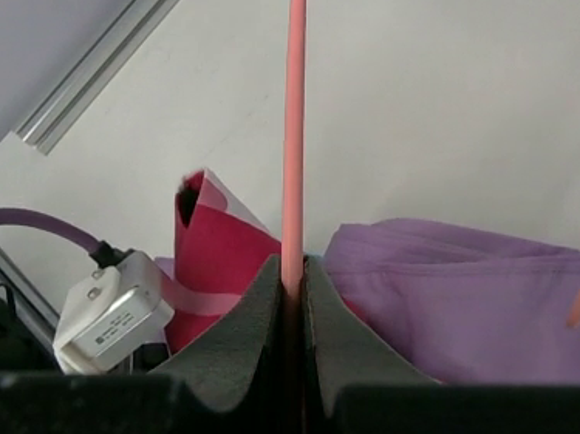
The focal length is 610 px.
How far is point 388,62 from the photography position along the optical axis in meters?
0.632

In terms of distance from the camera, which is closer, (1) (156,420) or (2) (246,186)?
(1) (156,420)

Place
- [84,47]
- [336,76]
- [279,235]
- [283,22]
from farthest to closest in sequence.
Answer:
[84,47] → [283,22] → [336,76] → [279,235]

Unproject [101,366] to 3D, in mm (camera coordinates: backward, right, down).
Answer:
(-275, -85, 67)

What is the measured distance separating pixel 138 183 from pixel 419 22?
361 millimetres

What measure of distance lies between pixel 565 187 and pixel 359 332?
46.6 cm

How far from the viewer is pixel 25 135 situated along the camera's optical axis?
0.765 meters

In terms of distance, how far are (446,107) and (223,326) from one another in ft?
1.719

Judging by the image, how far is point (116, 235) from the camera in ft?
2.214

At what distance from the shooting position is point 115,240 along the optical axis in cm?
67.3

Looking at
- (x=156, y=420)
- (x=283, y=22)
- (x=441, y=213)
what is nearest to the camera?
(x=156, y=420)

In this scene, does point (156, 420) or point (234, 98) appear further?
point (234, 98)

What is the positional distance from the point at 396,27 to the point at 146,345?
1.558 feet

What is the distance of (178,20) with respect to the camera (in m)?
0.794

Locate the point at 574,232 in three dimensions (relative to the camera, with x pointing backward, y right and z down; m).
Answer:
(-0.487, 0.231, 0.012)

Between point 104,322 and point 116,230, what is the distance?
1.414 feet

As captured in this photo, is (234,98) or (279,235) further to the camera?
(234,98)

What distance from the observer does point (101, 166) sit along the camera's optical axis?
0.732m

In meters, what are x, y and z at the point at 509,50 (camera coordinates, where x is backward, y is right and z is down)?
(-0.582, 0.215, -0.164)

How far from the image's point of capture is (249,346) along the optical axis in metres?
0.090

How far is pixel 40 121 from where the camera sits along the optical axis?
0.762 m

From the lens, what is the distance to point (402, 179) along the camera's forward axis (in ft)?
1.858

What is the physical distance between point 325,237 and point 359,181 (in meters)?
0.064
